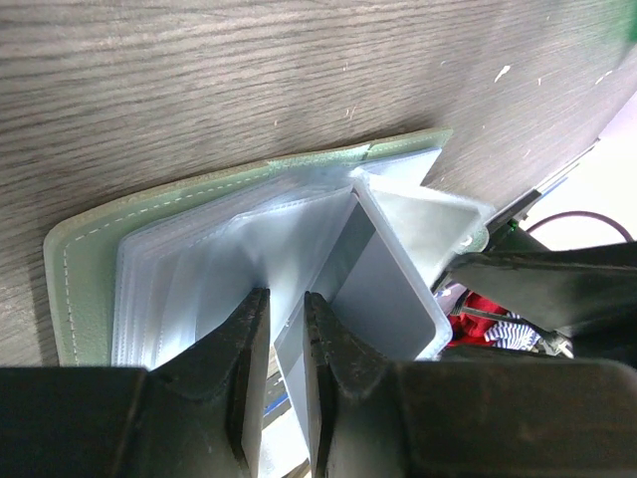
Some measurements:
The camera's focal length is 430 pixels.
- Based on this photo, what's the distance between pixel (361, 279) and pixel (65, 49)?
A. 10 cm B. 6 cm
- A. 10 cm
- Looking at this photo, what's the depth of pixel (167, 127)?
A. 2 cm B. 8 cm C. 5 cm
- B. 8 cm
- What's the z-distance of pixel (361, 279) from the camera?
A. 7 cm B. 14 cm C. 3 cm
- B. 14 cm
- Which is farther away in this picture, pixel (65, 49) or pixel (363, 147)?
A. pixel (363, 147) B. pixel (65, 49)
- A. pixel (363, 147)
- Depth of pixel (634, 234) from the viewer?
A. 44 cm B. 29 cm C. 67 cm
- C. 67 cm
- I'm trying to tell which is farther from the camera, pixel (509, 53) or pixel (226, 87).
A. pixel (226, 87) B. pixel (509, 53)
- B. pixel (509, 53)
